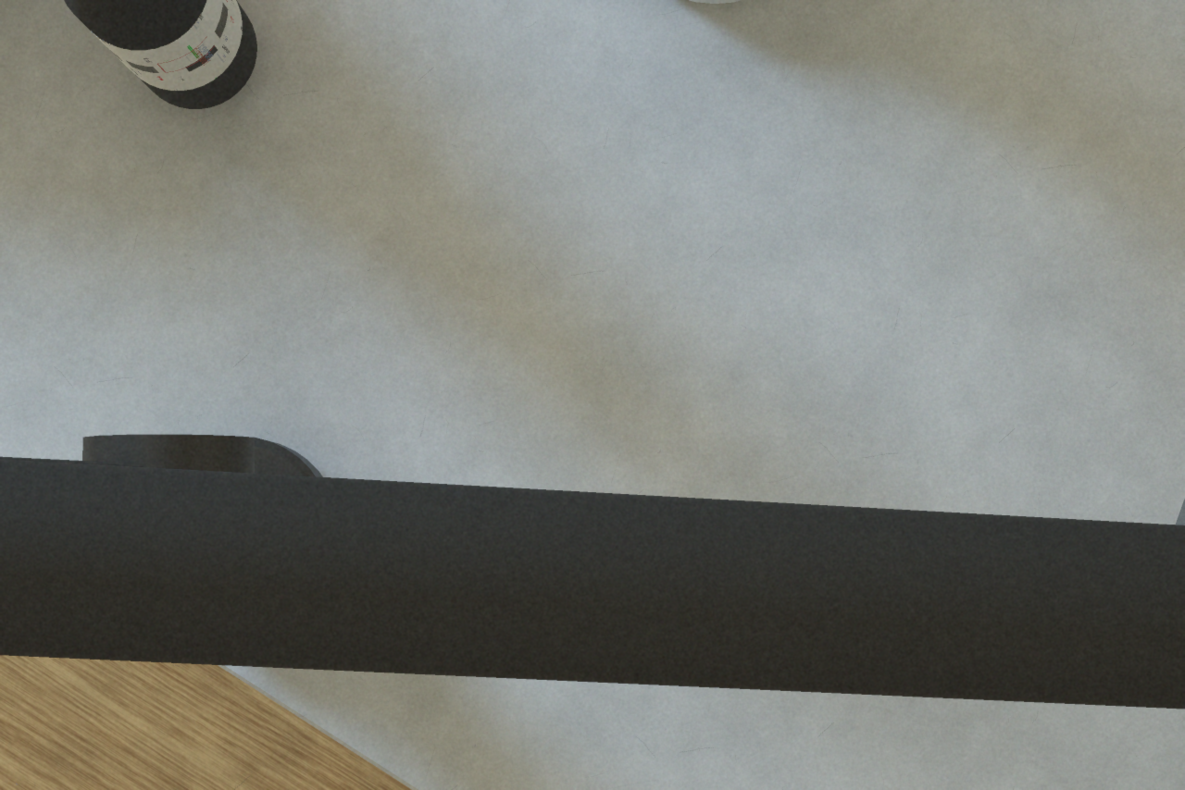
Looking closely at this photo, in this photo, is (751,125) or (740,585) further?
(751,125)

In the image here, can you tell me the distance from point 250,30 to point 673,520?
498 millimetres

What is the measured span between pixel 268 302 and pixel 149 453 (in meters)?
0.223

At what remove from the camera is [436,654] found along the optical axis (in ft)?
1.615

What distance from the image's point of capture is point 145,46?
2.646 feet

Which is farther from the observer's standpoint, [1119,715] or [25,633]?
[1119,715]

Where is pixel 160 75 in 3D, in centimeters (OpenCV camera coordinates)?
(-19.6, -14.5, 85.6)

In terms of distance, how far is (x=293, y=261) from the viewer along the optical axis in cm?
92.1

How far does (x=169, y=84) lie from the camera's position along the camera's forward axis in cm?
87.4

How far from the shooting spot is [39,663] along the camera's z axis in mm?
1650

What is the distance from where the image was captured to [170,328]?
3.015 feet

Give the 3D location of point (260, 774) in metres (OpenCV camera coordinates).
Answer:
(-0.289, 0.331, 1.643)

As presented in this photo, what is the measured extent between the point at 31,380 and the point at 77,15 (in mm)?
208

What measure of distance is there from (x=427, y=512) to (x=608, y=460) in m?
0.425

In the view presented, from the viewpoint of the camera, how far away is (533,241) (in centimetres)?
92.1

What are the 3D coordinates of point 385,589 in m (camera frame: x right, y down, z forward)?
(-0.053, 0.050, 0.483)

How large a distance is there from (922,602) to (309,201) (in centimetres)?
50.4

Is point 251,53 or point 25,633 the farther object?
point 251,53

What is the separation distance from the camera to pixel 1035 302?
919 mm

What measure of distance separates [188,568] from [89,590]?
25 millimetres

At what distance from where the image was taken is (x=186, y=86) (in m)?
0.880
